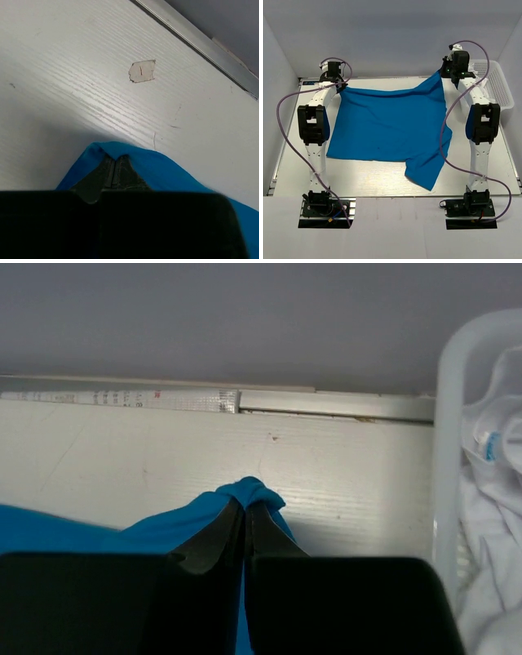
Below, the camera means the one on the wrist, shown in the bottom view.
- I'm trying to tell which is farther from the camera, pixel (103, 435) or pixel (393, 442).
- pixel (103, 435)
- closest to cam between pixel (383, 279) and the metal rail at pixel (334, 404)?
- pixel (383, 279)
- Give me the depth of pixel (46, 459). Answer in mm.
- roughly 342 mm
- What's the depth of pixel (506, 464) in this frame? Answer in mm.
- roughly 214 mm
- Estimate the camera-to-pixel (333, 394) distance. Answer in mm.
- roughly 309 mm
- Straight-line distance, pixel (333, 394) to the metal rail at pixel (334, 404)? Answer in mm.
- roughly 11 mm
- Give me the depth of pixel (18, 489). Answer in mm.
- roughly 341 mm
